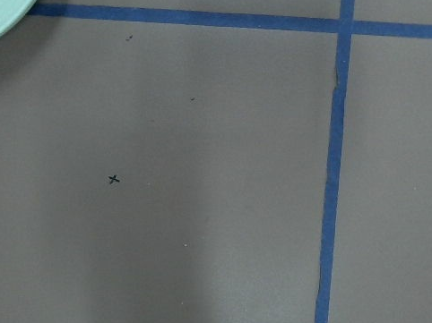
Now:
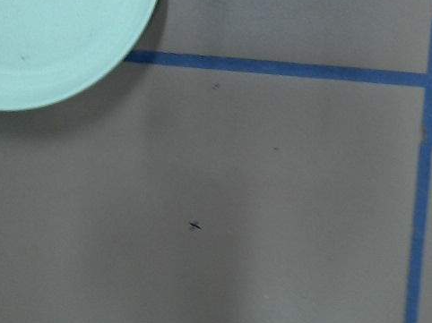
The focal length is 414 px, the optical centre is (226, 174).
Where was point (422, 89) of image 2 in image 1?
[335, 34]
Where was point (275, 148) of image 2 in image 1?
[192, 100]
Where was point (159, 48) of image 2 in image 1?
[70, 1]
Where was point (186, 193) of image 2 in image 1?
[106, 148]
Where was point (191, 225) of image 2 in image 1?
[110, 178]
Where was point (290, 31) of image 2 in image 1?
out of view
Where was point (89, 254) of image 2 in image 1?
[12, 212]
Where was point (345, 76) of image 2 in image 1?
[259, 24]
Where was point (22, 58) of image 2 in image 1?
out of view
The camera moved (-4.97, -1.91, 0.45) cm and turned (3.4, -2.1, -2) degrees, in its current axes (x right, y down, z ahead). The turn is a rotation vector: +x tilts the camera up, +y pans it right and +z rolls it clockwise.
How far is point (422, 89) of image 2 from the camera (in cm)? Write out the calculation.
Same point in image 1: (335, 34)
Lens distortion: small
Corrected for the turn = (335, 34) rotated by (-3.4, 2.1, 2) degrees = (354, 64)
Shift in x = 354 - 422 = -68 px
Pixels from centre = 354 - 226 = 128 px
Depth = (focal length · move right - pixels from centre · move ahead) / shift = (414 · (-4.97) - 128 · 0.45) / (-68) = (-2057.58 - 57.6) / (-68) = -2115.18 / (-68) = 31.1 cm
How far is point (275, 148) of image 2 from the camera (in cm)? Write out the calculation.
Same point in image 1: (192, 100)
Lens distortion: small
Corrected for the turn = (192, 100) rotated by (-3.4, 2.1, 2) degrees = (210, 124)
Shift in x = 210 - 275 = -65 px
Pixels from centre = 210 - 226 = -16 px
Depth = (focal length · move right - pixels from centre · move ahead) / shift = (414 · (-4.97) - (-16) · 0.45) / (-65) = (-2057.58 - (-7.2)) / (-65) = -2050.38 / (-65) = 31.5 cm
